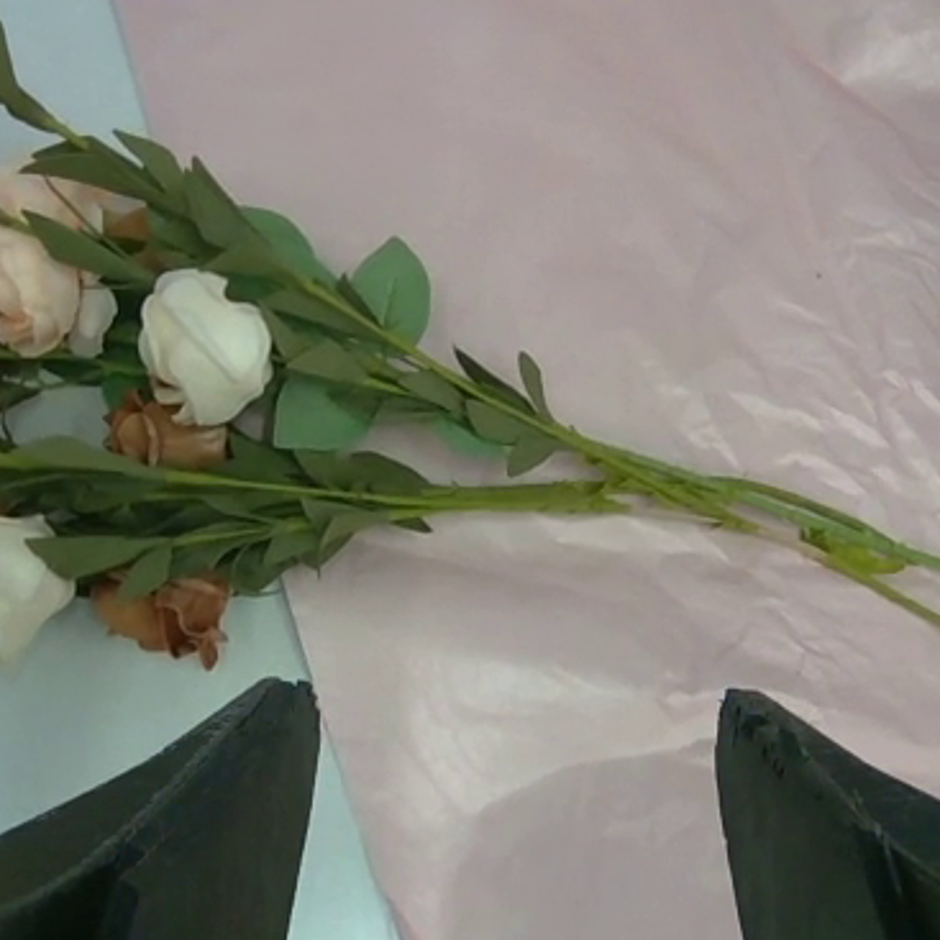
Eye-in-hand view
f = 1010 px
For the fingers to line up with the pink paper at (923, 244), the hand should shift 18 centimetres to the right.
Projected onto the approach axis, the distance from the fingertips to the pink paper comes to 33 centimetres.
